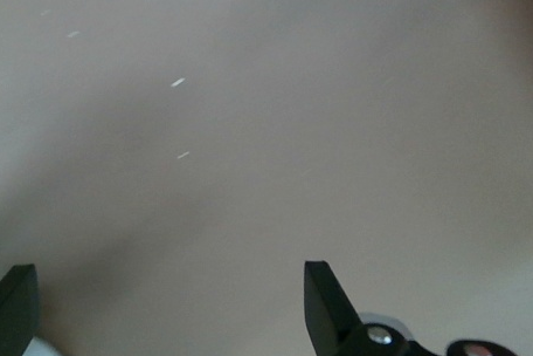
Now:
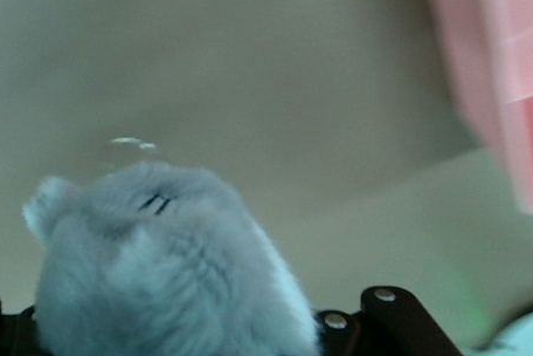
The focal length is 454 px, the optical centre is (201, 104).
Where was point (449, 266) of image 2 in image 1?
out of view
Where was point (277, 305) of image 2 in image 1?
moved
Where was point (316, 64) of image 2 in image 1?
[468, 97]
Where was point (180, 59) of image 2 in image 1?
[349, 116]
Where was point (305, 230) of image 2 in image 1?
[488, 276]
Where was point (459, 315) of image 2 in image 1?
out of view
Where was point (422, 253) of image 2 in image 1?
out of view
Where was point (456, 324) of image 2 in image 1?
out of view
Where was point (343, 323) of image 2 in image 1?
on the gripper
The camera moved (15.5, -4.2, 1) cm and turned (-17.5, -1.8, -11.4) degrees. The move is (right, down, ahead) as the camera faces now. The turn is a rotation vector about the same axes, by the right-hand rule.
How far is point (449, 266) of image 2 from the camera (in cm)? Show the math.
In image 1: out of view, so can't triangulate
Depth ~ 45.8 cm
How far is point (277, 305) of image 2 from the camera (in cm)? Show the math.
In image 1: it moved, so can't triangulate
Depth ~ 11.3 cm
